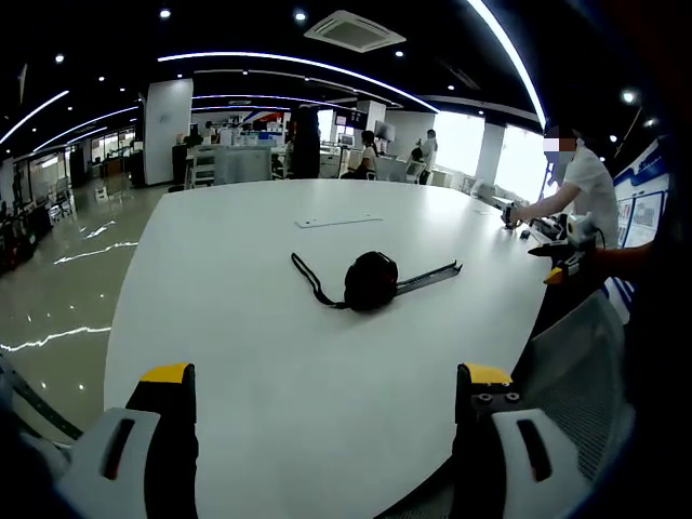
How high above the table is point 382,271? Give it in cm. 7.2
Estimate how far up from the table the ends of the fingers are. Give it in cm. 13.4
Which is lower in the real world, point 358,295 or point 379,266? point 358,295
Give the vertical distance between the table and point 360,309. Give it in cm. 0.0
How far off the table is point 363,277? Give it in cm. 6.0
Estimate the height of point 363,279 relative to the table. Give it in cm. 5.7
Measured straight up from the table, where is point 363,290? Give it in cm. 4.1
